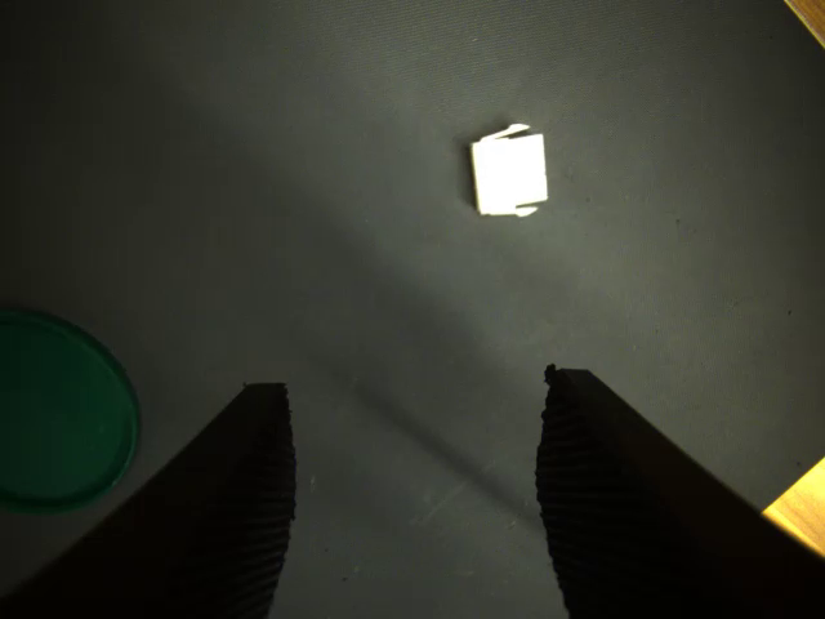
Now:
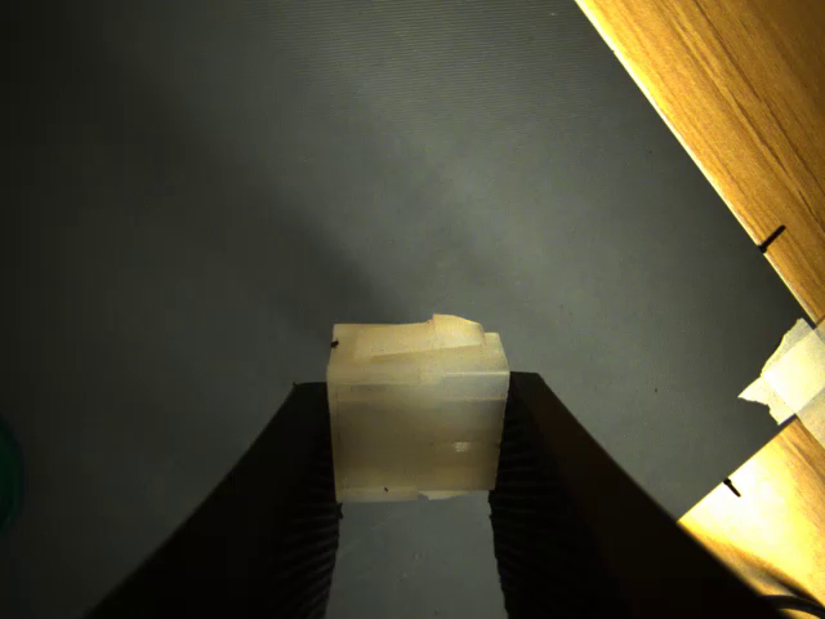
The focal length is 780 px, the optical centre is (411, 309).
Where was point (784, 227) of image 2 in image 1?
out of view
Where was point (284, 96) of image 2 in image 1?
out of view
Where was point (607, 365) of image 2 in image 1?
[739, 243]
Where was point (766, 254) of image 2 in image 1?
out of view
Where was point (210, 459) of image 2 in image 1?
[344, 350]
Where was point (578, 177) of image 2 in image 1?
[696, 40]
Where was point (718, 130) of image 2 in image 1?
out of view
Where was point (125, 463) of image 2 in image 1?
[266, 355]
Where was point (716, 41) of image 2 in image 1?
out of view
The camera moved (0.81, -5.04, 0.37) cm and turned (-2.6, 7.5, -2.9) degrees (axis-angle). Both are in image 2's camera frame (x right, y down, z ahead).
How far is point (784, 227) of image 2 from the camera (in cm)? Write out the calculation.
In image 1: out of view, so can't triangulate
Depth by eye ≈ 27.5 cm
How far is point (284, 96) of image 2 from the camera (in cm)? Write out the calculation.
In image 1: out of view, so can't triangulate
Depth by eye ≈ 22.8 cm
